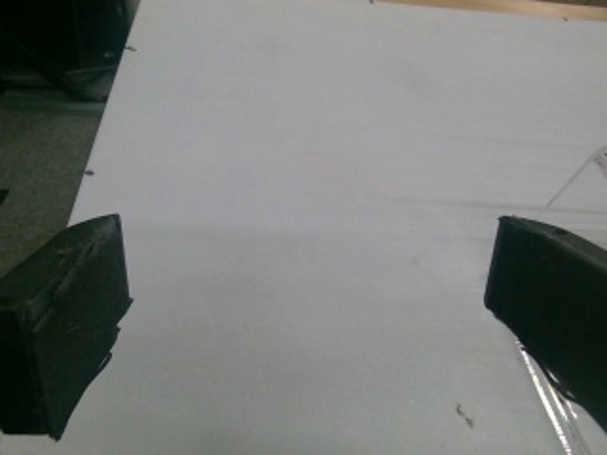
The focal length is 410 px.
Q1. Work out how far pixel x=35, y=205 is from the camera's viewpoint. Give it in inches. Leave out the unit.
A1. 38.6

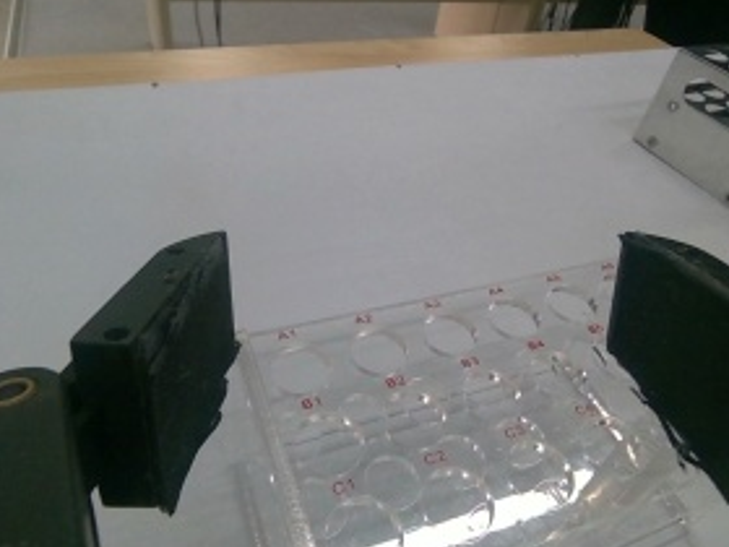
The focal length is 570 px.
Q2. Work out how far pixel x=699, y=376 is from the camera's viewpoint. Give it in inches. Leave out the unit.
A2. 3.3

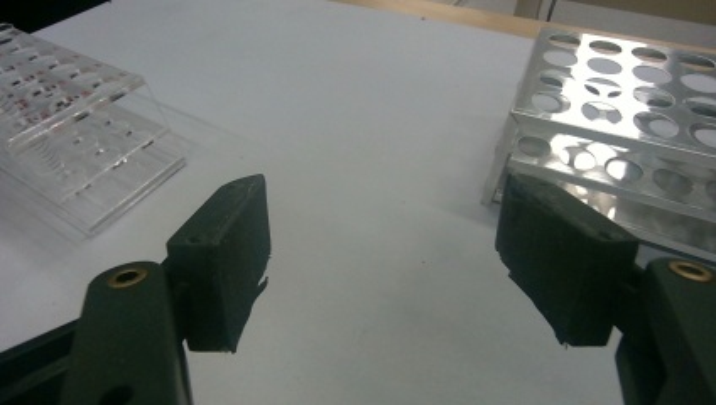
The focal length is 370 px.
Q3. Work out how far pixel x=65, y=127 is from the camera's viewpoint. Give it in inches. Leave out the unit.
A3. 7.8

